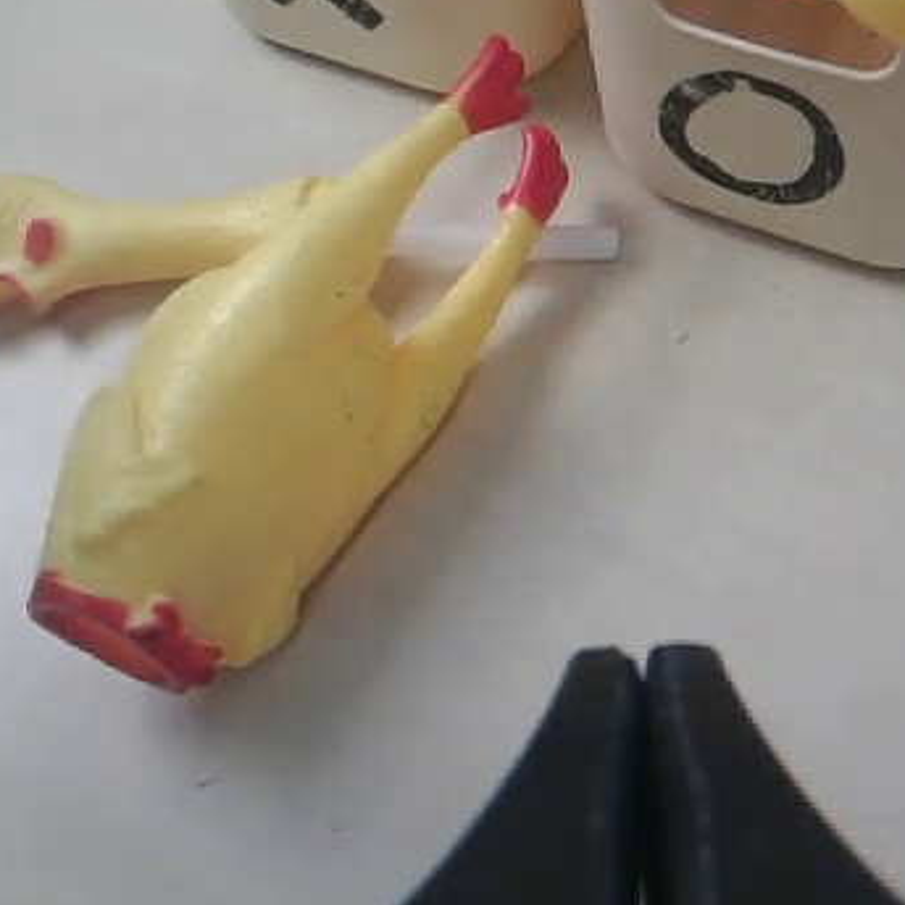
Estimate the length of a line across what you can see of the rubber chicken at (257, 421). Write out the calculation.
Actual span ≈ 22.4 cm
Edge pixels: (90, 654), (519, 58)
Span in the image = √((519 − 90)² + (654 − 58)²) = 734 px
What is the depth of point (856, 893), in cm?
7.8
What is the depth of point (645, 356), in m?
0.434
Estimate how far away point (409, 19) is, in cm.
47.0
